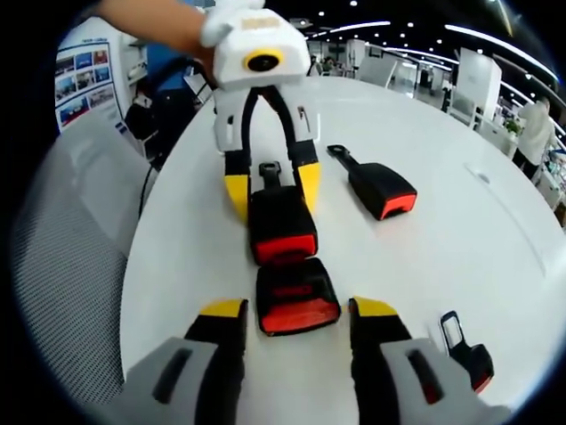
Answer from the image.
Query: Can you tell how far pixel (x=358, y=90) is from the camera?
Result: 75.9 centimetres.
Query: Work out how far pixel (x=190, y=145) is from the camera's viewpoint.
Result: 35.6 centimetres.
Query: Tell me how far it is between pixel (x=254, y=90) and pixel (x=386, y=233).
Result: 18.5 centimetres.
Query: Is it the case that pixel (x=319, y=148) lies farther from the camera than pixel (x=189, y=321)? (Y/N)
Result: Y.
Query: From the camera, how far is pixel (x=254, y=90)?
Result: 14.8 centimetres.
